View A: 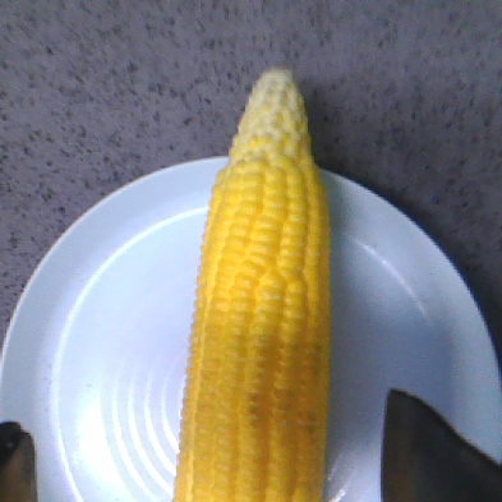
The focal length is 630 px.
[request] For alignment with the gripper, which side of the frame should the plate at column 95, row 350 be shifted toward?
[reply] Right.
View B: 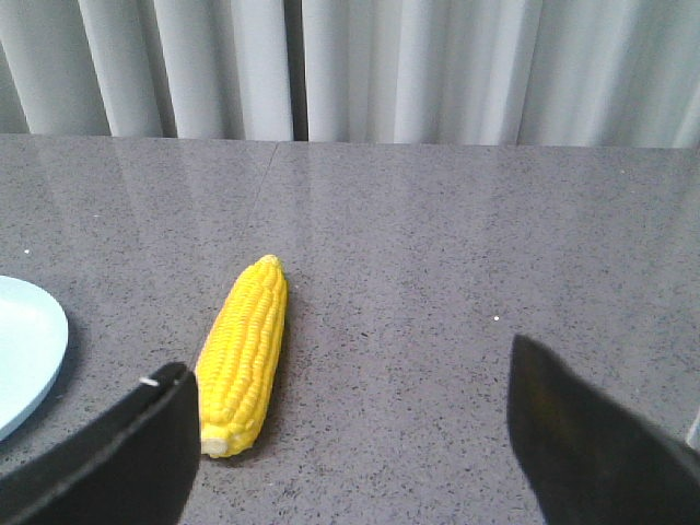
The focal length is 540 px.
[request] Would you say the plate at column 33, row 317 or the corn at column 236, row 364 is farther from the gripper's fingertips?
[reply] The plate.
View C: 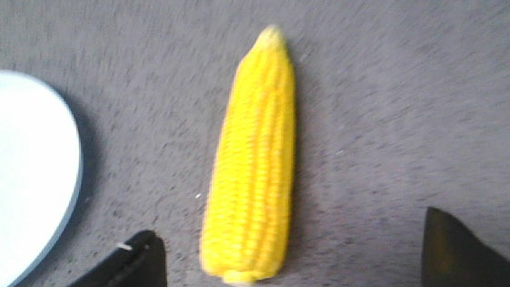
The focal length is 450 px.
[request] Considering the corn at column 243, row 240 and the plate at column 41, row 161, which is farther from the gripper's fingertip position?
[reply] The plate.
